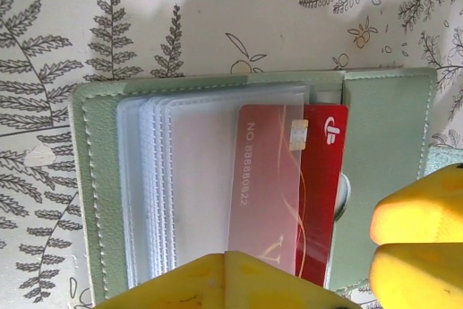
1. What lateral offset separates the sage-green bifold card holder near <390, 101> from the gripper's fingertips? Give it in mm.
77 millimetres right
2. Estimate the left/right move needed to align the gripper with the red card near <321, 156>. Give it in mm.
37 millimetres right
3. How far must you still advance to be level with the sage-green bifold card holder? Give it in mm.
approx. 84 millimetres
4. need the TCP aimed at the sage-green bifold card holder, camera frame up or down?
up
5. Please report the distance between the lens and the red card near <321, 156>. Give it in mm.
approx. 131 millimetres
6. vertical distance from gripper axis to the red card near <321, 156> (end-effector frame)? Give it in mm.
10 millimetres up
